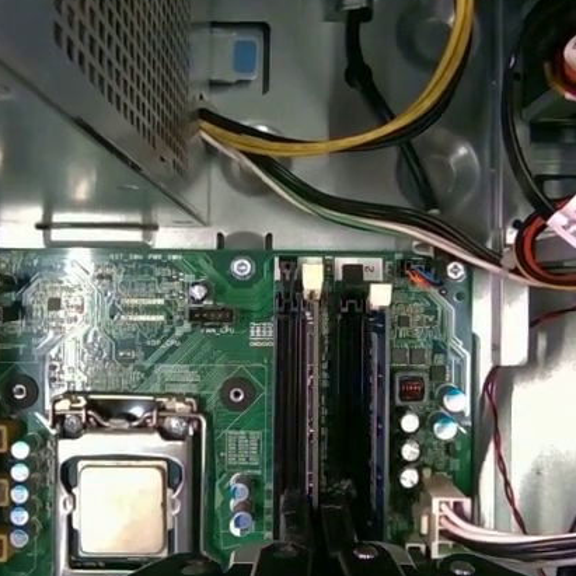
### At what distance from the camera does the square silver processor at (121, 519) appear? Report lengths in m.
0.185 metres

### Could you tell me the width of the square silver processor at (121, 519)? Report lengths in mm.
31 millimetres

